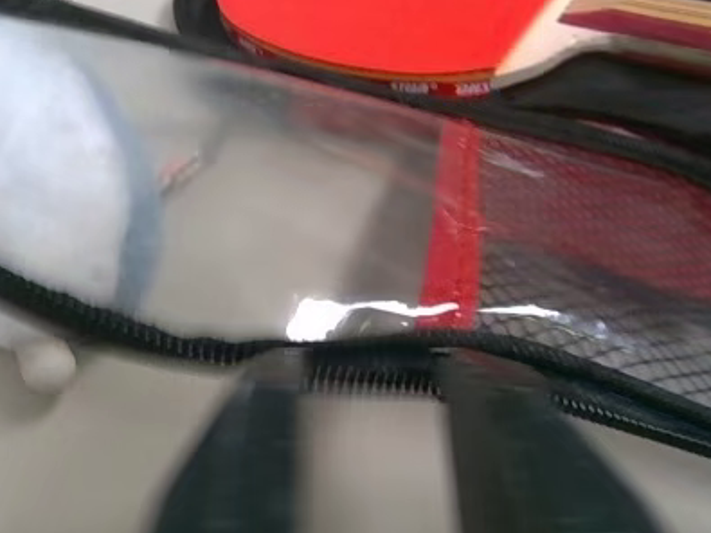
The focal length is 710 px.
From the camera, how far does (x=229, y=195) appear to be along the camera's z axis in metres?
0.221

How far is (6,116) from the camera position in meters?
0.151

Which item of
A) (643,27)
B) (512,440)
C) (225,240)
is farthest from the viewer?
(643,27)

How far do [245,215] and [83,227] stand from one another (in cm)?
6.6

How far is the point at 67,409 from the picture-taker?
0.171 meters

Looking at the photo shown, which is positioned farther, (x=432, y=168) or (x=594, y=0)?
(x=594, y=0)

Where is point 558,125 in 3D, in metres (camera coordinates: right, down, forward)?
(0.068, -0.047, 0.246)

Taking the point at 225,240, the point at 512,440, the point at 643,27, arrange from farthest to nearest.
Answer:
1. the point at 643,27
2. the point at 225,240
3. the point at 512,440

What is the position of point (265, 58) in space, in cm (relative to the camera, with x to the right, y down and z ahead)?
(-3.3, -7.5, 26.2)

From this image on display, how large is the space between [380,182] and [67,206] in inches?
3.83

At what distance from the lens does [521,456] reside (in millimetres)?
74

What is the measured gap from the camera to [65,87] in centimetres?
16.1

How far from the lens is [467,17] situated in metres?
0.290

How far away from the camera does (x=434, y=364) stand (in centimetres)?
11.1

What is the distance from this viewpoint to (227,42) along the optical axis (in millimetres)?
292

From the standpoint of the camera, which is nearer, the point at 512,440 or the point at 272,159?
the point at 512,440

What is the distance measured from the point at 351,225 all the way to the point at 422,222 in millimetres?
20

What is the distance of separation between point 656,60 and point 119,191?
0.667 feet

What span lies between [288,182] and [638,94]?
5.12 inches

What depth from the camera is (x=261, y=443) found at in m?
0.072

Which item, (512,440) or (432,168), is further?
(432,168)

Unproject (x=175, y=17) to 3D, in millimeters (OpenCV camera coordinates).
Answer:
(-76, -105, 302)
